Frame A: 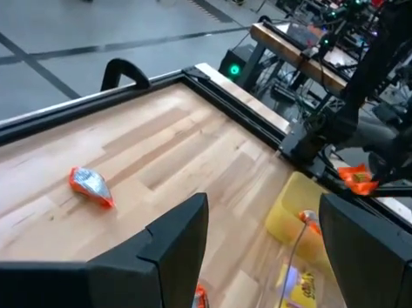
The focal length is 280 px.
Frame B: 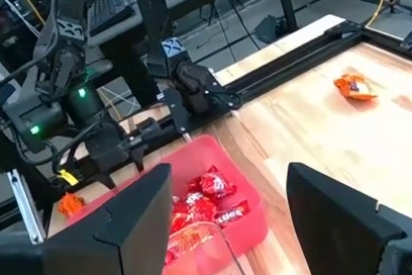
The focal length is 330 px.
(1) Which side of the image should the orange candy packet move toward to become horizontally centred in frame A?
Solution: right
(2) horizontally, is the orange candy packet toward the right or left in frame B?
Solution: right
